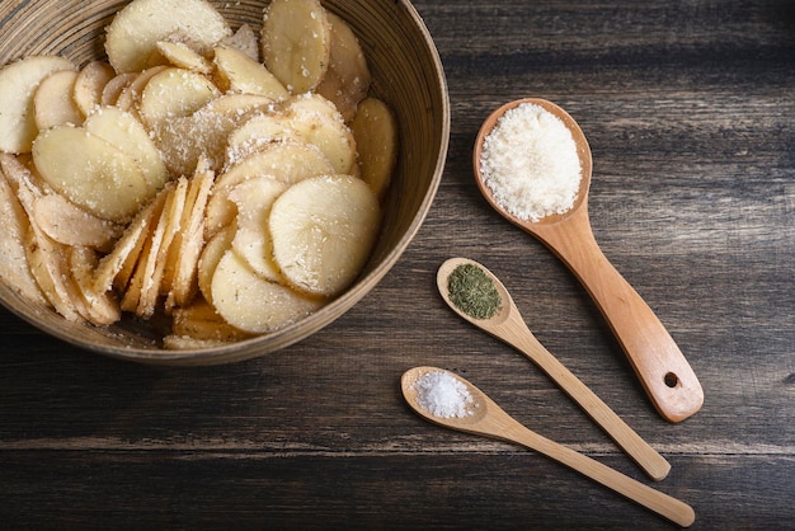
[request] The grated cheese at (531, 163): how wide (mm)? Digits only.
[reply] 46
[request] Which of these is bigger in the real scene: the wooden spoon with dried herb at (513, 332) or the wooden spoon at (606, 283)?
[reply] wooden spoon
[request] How long is the sliced potato at (188, 241) (mm)? Digits only.
[reply] 65
[request] How far is it from the wooden spoon at (606, 283) over to the wooden spoon with dried herb at (513, 332) (mm)? Digits only.
[reply] 49
